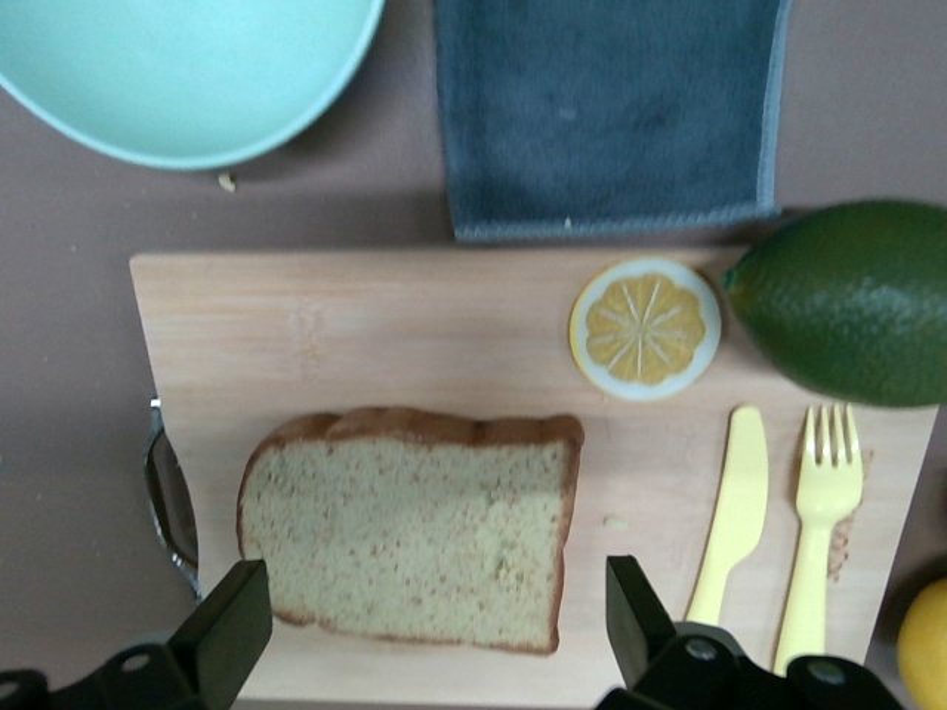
Operator: To keep a tool well away from the bread at (400, 524), on which side of the lemon slice at (645, 318) should it wait, right or left in the image?
Options: right | left
Robot: right
Operator: A horizontal line sweeps down the photo from the top edge. Which of the lemon slice at (645, 318) or the bread at (400, 524) does it touch first?
Options: the lemon slice | the bread
Robot: the lemon slice
Operator: As a shutter curtain closes across the frame starting from the right, which is hidden last, the bread at (400, 524) or the lemon slice at (645, 318)?
Options: the bread | the lemon slice
Robot: the bread
Operator: Working up from the photo's lower edge, would the bread at (400, 524) be met later than the lemon slice at (645, 318)?
Options: no | yes
Robot: no
